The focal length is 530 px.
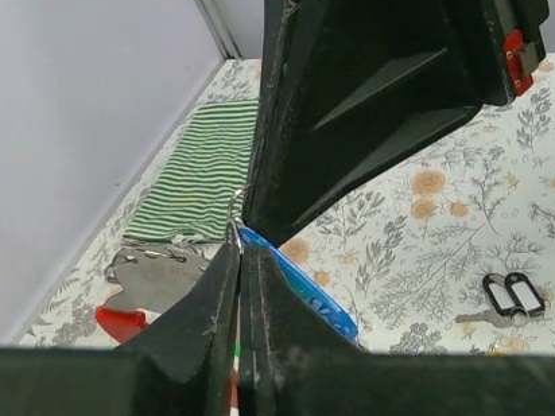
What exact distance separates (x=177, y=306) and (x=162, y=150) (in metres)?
0.83

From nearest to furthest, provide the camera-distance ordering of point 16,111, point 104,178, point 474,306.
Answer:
point 474,306 < point 16,111 < point 104,178

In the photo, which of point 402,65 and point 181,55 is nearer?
point 402,65

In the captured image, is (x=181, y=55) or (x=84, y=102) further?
(x=181, y=55)

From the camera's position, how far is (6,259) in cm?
71.7

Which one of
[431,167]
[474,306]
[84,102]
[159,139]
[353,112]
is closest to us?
[353,112]

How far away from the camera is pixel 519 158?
614mm

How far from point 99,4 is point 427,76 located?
74.6 cm

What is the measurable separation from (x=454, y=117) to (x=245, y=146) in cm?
62.7

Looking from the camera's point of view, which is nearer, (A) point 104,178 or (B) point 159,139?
(A) point 104,178

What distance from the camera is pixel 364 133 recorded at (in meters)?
0.16

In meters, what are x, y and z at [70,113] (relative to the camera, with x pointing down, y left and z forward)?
(-0.142, 0.312, 0.769)

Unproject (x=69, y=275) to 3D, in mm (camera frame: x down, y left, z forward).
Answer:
(100, 309, 765)

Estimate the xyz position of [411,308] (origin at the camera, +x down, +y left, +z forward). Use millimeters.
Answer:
(103, -136, 544)

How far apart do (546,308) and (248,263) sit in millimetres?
458

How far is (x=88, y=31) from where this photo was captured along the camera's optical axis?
77.2 cm

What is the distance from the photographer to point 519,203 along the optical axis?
1.892ft

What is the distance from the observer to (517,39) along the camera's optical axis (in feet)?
0.49

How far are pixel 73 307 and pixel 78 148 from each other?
242mm

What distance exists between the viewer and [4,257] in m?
0.71

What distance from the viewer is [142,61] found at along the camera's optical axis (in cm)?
86.8

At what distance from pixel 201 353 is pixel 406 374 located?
0.146ft

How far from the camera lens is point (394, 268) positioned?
0.58m
